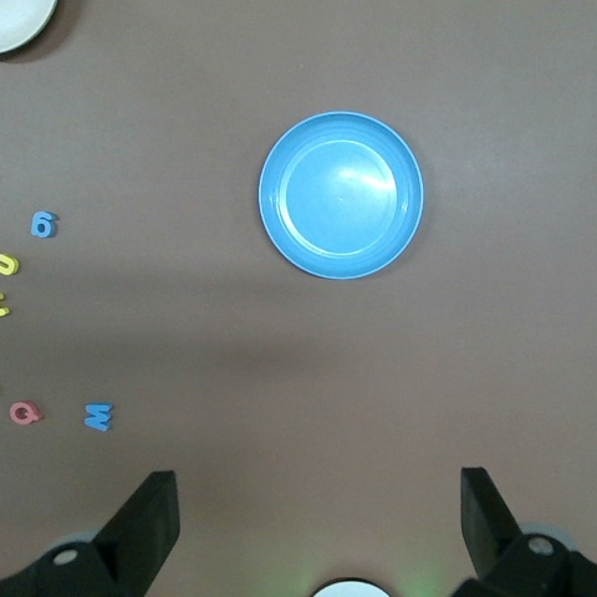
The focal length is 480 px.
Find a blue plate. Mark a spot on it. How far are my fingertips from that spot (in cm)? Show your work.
Where the fingertips would meet: pixel (320, 475), depth ≈ 16.4 cm
Blue plate: pixel (340, 189), depth ≈ 59.3 cm
Forward = object depth − fingertip depth = 59.3 − 16.4 = 42.9 cm
Right of the fingertips ≈ -0.4 cm
Down from the fingertips ≈ -19.6 cm
Straight-line distance = √(forward² + right² + down²) = √(42.9² + (-0.4)² + (-19.6)²) = 47.2 cm
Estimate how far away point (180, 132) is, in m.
0.586
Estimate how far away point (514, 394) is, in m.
0.645
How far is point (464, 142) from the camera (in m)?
0.585
